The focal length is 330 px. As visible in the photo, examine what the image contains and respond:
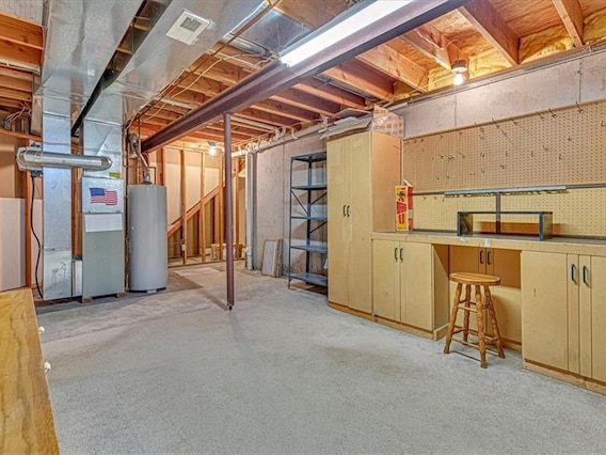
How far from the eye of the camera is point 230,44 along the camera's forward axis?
9.50 feet

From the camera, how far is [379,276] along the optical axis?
3431 millimetres

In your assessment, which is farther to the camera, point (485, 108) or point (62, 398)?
point (485, 108)

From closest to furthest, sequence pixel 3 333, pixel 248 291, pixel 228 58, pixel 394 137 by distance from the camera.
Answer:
pixel 3 333 < pixel 228 58 < pixel 394 137 < pixel 248 291

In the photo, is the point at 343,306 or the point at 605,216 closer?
the point at 605,216

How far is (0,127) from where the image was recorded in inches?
179

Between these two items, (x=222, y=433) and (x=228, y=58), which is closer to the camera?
(x=222, y=433)

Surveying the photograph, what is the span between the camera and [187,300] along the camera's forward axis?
4.32m

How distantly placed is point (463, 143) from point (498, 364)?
2.01m

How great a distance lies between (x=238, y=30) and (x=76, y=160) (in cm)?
278

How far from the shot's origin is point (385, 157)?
11.9ft

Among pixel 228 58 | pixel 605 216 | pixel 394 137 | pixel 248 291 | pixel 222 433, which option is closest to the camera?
pixel 222 433

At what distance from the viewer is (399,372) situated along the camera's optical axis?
2.39 meters

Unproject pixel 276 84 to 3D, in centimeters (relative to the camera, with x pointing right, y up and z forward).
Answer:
(-24, 130, 304)

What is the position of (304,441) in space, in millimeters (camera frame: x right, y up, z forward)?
(7, -1067, 1669)

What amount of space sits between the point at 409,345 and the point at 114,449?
2.22m

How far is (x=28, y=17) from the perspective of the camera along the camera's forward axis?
8.20 feet

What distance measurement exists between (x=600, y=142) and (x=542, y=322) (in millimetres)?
1410

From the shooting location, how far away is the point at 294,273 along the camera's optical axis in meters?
5.50

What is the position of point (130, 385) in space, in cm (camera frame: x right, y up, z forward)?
(-115, -105, 220)

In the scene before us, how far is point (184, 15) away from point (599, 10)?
9.91 ft

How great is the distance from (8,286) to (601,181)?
268 inches

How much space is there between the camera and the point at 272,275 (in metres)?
5.86
